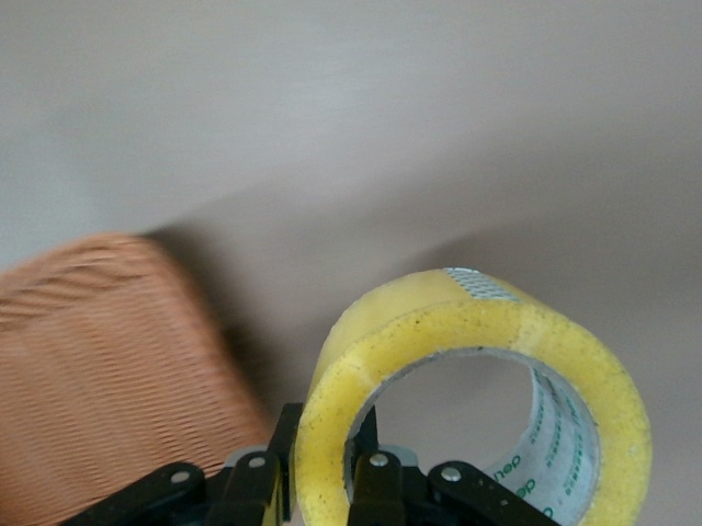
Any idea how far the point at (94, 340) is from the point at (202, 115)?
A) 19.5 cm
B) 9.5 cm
A)

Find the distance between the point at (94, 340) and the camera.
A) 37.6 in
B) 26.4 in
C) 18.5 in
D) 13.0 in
D)

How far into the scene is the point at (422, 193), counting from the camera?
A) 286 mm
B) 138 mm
A)

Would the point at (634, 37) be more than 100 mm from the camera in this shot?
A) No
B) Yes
B)

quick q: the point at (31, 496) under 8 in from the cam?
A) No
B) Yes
A)

